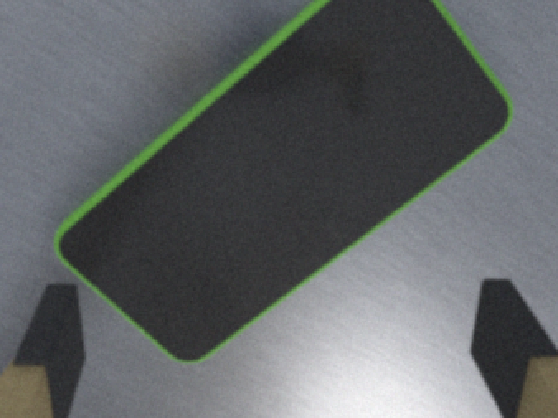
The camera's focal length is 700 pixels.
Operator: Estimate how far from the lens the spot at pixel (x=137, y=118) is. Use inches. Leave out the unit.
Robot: 9.2
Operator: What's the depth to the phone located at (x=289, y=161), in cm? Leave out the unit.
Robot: 23.4
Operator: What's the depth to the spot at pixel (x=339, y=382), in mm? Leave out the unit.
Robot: 282
